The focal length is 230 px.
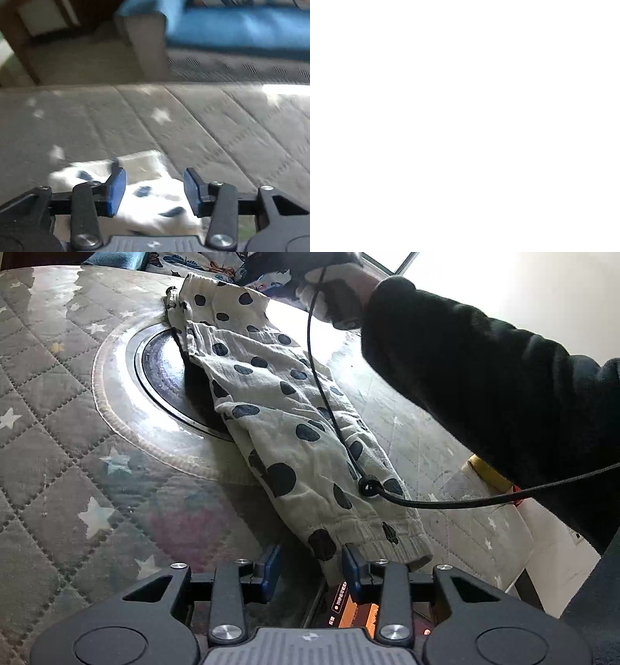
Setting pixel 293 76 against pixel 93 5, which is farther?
pixel 93 5

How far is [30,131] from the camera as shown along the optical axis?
0.357m

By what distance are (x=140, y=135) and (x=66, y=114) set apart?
0.148 metres

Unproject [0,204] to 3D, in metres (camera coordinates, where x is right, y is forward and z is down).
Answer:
(-0.231, 0.272, 0.120)

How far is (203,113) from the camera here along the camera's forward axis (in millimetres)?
281

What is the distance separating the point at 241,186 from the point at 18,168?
0.315m

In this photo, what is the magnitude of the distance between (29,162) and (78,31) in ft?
7.225

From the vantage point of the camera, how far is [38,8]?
202.9cm

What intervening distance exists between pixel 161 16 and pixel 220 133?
0.811m

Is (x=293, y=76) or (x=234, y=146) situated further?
(x=293, y=76)

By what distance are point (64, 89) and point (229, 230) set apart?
40.6cm

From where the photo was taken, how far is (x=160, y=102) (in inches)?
12.33

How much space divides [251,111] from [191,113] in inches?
3.01

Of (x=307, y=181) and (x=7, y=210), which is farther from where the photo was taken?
(x=307, y=181)

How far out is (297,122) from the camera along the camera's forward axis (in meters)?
0.233

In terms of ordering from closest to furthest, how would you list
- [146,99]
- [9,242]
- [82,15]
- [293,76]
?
[9,242] → [146,99] → [293,76] → [82,15]

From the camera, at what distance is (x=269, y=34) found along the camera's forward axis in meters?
0.849

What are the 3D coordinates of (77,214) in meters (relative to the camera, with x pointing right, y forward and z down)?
(-0.026, 0.069, 0.029)

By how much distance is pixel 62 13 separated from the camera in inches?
79.93

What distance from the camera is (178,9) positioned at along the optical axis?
1081 mm

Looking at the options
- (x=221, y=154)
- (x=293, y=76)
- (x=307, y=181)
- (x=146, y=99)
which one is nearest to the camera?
(x=307, y=181)

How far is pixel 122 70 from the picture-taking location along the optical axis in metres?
1.531

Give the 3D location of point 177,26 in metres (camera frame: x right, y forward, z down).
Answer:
(0.110, 1.039, -0.479)
